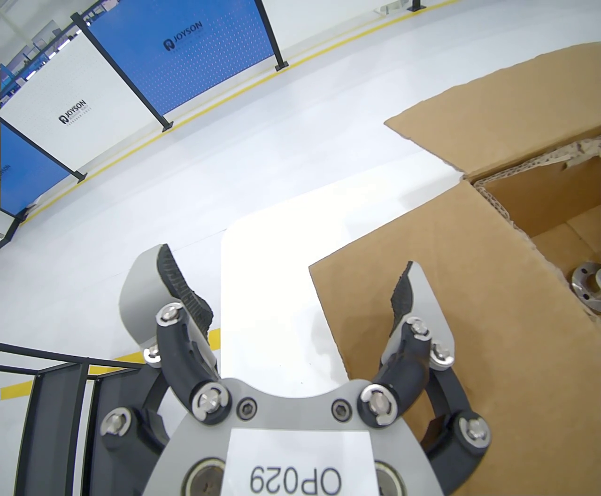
When the surface at (132, 171) and the surface at (512, 342) are compared by distance to the camera, the closer is the surface at (512, 342).
From the viewpoint of this photo, the surface at (137, 59) is 200 cm away.
Seen from the camera, the surface at (266, 11) lies at a depth of 190 cm.
Straight-line distance, the surface at (512, 342) to the surface at (137, 59): 312 cm.
Comparing how far the surface at (517, 411) and the surface at (428, 261) are from the camera, the farther is the surface at (428, 261).
